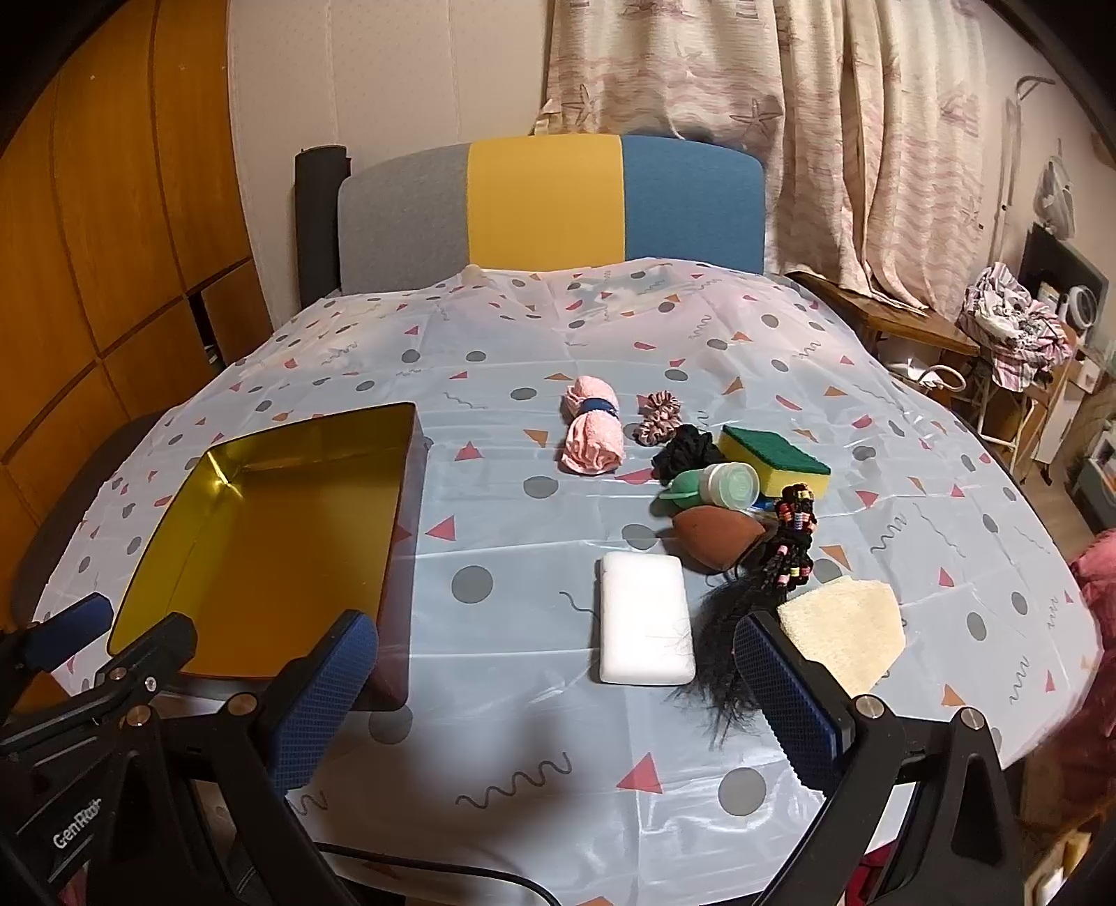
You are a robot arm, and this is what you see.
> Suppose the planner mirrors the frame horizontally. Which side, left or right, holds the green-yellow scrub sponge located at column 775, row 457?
left
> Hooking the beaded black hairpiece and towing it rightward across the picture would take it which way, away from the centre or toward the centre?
away from the centre
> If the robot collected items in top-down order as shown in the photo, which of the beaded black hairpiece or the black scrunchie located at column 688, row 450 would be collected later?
the beaded black hairpiece
